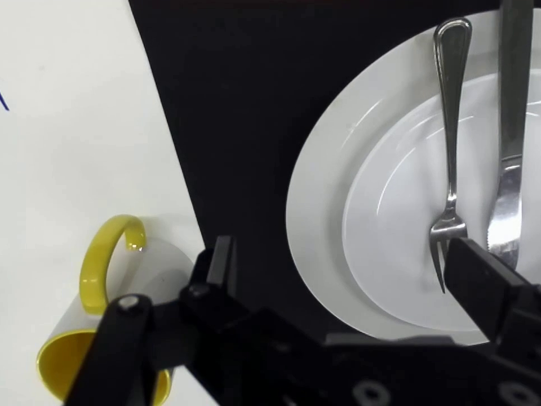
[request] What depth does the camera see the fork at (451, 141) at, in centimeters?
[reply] Roughly 23 centimeters.
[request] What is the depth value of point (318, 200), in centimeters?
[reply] Roughly 26 centimeters.
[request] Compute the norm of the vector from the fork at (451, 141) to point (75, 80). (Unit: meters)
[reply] Roughly 0.24 meters.
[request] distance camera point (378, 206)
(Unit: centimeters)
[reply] Roughly 26 centimeters.
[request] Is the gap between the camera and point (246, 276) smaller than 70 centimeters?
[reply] Yep.
